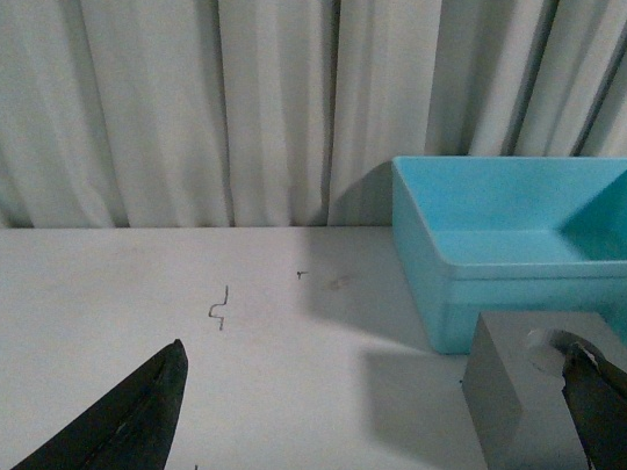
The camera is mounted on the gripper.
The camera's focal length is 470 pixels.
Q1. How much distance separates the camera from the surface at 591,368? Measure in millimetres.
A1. The depth is 88 millimetres.

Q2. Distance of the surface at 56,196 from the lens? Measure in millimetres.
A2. Estimated at 584 millimetres.

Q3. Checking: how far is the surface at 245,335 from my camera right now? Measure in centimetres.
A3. 43.8 centimetres, roughly.

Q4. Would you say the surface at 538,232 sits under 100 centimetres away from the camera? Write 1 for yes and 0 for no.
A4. 1

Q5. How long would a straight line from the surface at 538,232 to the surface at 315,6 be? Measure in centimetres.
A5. roughly 39.5 centimetres

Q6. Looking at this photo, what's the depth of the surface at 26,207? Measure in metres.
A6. About 0.590 metres.

